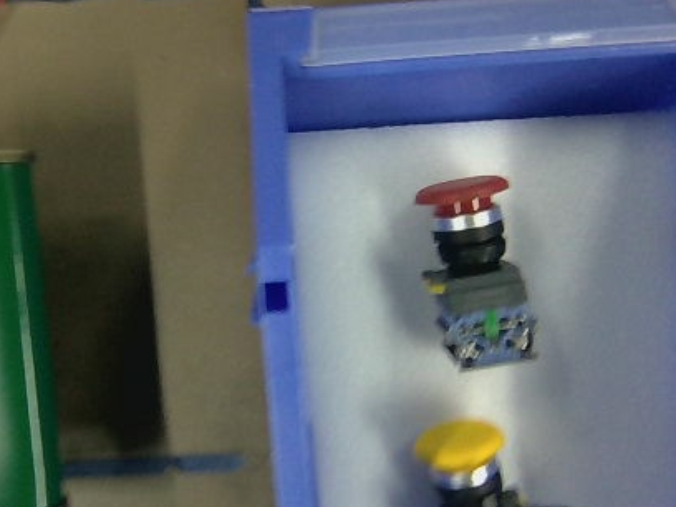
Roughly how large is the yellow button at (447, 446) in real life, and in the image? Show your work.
True size ~ 3.6 cm
Endpoints: (415, 446), (501, 446)
Size in pixels = 501 - 415 = 86 px
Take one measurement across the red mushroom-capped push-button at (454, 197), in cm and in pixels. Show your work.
True size ~ 3.6 cm
Endpoints: (420, 204), (508, 188)
Size in pixels = sqrt((508 - 420)**2 + (204 - 188)**2) = 89 px
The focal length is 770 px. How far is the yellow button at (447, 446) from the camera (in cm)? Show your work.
Depth = focal length * true size / size in pixels = 770 * 3.6 / 86 = 32.2 cm
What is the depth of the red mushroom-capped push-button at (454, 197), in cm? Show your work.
Depth = focal length * true size / size in pixels = 770 * 3.6 / 89 = 31.1 cm
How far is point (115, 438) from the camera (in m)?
0.398
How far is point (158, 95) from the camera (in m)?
0.380
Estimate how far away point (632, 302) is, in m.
0.346
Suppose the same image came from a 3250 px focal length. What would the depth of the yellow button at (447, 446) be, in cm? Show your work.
Depth = focal length * true size / size in pixels = 3250 * 3.6 / 86 = 136.0 cm
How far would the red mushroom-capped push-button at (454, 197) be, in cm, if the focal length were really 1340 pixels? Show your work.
Depth = focal length * true size / size in pixels = 1340 * 3.6 / 89 = 54.2 cm
